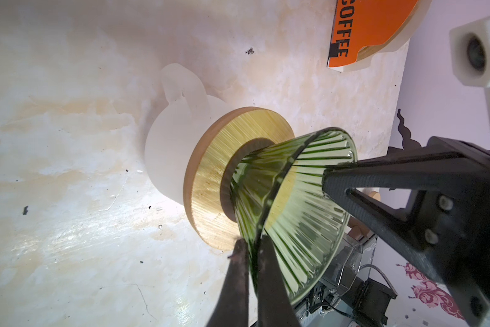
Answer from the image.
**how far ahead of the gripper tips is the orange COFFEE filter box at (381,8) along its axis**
0.270 m.

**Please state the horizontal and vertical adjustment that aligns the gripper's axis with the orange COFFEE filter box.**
Right by 0.186 m; up by 0.102 m.

